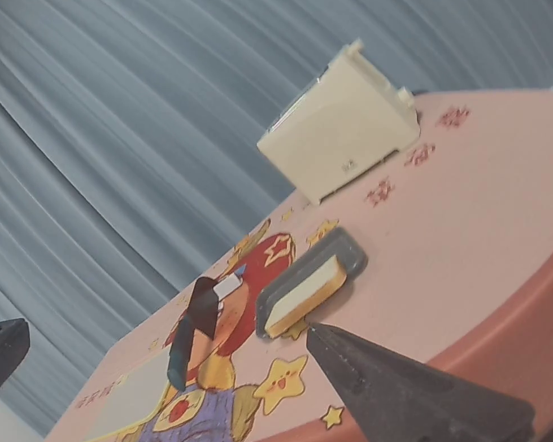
depth reading for pixel (108, 173) (centimetres) = 114.6
depth at pixel (361, 313) (centimetres) = 27.7
distance camera to the bread located at (306, 292) (centimetres) = 31.1
distance from camera to pixel (66, 398) (centimetres) = 177.0
the bread located at (306, 292) ↔ pixel (191, 402) distance (centimetres) = 20.9
farther from lens, pixel (211, 20) or pixel (329, 109) = pixel (211, 20)
pixel (66, 398)–pixel (211, 20) distance (centimetres) = 275.3
camera distance pixel (200, 130) minus pixel (191, 402) (centimetres) = 75.6
